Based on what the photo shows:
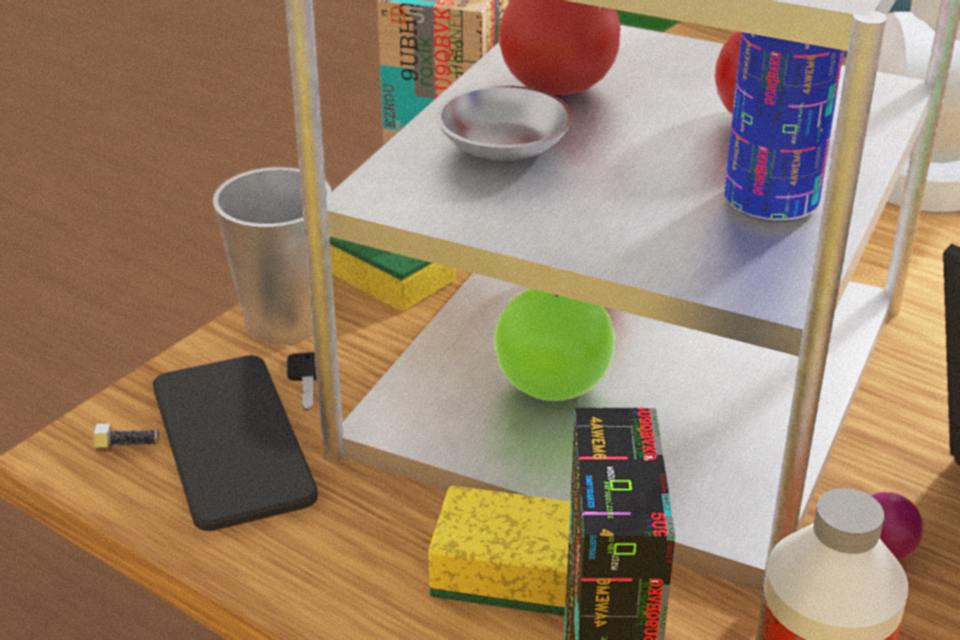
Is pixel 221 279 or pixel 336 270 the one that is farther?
pixel 221 279

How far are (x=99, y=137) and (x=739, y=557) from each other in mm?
1998

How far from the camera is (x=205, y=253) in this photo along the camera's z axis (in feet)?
7.309

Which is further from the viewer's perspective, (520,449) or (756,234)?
(520,449)

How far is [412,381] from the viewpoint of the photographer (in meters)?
0.925

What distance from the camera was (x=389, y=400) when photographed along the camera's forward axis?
2.980 feet

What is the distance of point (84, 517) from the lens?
0.843m

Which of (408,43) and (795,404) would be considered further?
(408,43)

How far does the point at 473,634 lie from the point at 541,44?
0.352 meters

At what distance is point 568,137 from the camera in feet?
2.806

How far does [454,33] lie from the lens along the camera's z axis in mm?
978

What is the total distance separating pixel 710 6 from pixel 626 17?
210.0 centimetres

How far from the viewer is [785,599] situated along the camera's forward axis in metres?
0.657

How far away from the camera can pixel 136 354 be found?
2008 mm

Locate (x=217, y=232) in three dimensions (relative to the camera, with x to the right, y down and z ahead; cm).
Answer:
(-42.3, -14.1, 228.0)

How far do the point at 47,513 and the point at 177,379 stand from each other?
0.410 feet

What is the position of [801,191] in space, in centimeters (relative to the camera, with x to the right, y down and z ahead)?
(17.3, -6.9, 76.0)
